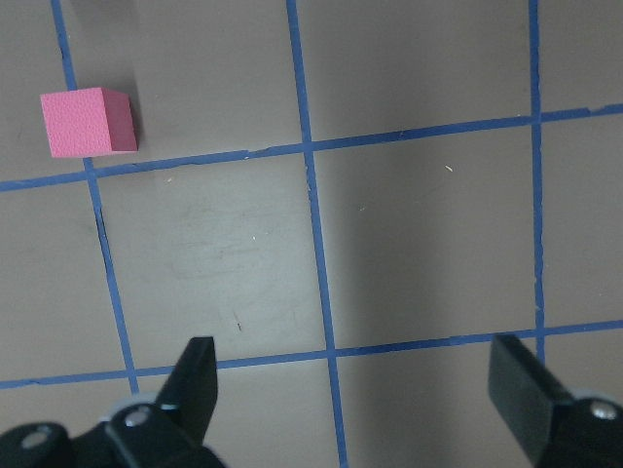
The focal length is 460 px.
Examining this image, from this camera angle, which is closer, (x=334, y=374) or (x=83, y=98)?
(x=83, y=98)

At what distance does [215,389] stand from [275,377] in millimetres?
406

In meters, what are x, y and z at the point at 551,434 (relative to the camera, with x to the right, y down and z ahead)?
(0.052, 0.046, 0.103)

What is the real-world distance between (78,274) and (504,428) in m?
0.524

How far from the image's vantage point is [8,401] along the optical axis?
54.7cm

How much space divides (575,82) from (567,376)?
0.323 meters

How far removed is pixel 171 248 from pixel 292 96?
21.0 centimetres

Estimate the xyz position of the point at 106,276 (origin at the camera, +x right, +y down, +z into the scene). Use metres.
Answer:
(-0.239, 0.050, 0.512)

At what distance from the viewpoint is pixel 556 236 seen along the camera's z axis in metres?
0.488

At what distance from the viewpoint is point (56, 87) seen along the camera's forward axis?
1.549ft

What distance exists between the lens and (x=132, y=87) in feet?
1.541

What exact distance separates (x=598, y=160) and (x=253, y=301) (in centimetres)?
39.6

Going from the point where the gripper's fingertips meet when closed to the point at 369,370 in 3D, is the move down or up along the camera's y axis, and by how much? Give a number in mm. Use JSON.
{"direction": "down", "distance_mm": 120}

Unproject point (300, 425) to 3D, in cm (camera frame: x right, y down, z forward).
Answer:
(-2.3, 23.0, 54.3)

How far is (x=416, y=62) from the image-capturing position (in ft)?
1.497

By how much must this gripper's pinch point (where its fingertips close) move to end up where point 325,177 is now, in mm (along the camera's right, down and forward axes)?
(-5, -96, 323)

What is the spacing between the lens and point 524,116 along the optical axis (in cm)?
46.4

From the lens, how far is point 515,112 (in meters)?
0.463

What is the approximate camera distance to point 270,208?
1.611 feet

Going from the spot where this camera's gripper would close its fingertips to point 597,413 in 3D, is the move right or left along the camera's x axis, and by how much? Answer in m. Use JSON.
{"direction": "right", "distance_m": 0.048}

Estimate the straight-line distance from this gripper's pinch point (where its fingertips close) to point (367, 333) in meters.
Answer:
0.368

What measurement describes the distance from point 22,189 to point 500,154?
1.681ft

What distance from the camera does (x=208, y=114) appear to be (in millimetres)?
473

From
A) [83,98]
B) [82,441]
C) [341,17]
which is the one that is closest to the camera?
[82,441]

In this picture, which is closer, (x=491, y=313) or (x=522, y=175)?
(x=522, y=175)

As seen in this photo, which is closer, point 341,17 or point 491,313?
point 341,17

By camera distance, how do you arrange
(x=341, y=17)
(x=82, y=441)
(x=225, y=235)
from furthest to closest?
(x=225, y=235) → (x=341, y=17) → (x=82, y=441)
